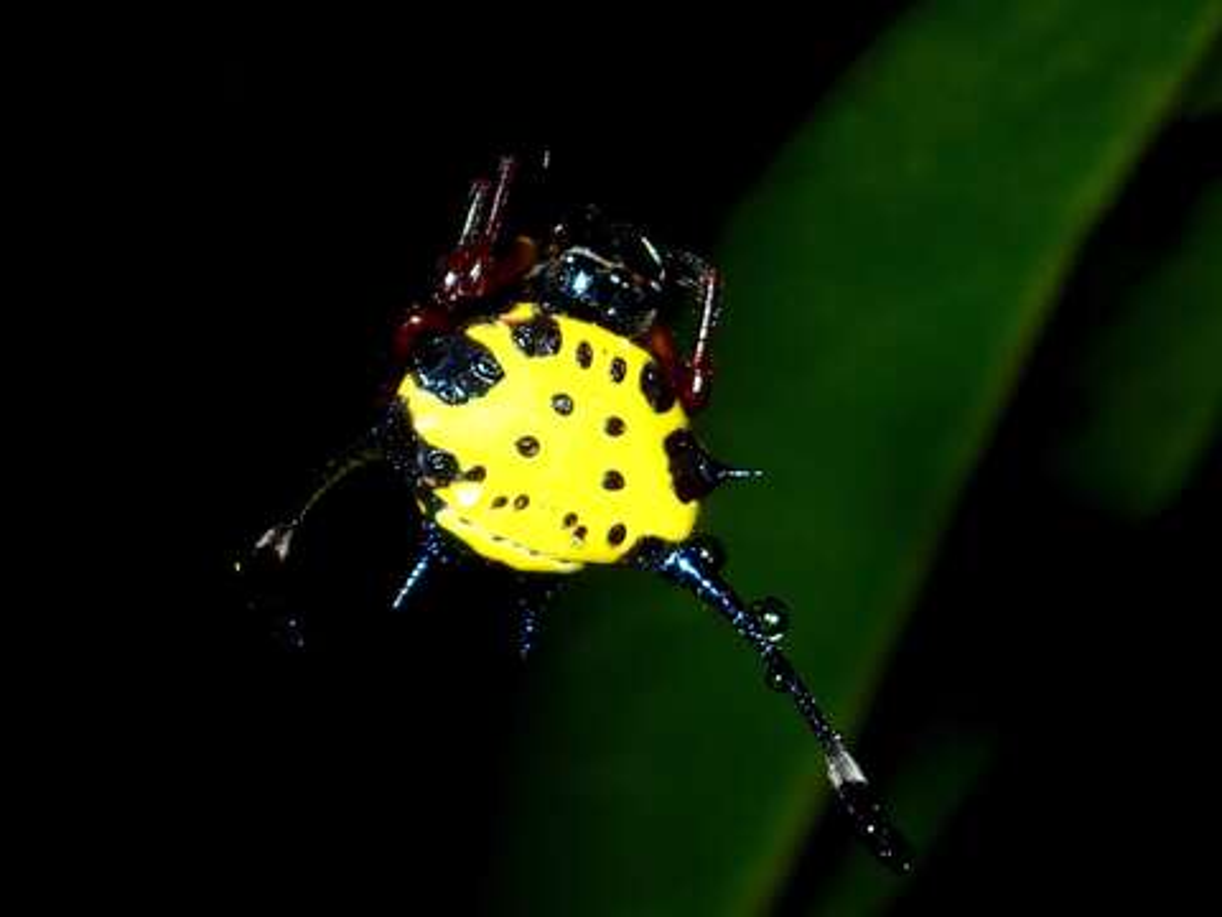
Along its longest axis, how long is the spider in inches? about 0.8 inches
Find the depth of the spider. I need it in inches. about 2.4 inches
